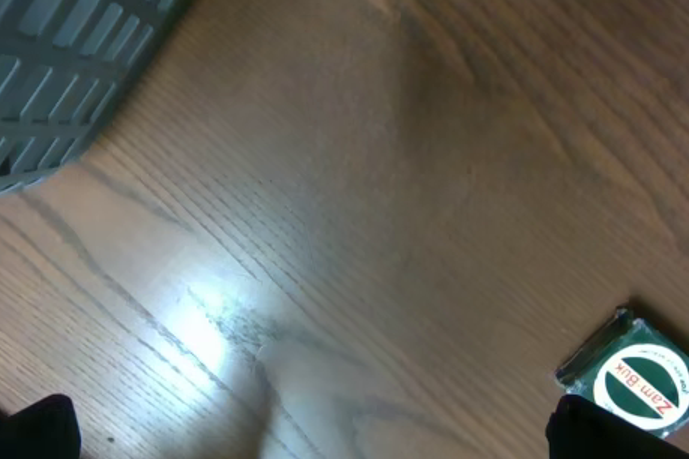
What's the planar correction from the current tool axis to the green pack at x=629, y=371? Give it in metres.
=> 0.194 m right, 0.119 m down
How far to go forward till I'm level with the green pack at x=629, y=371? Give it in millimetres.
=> 159 mm
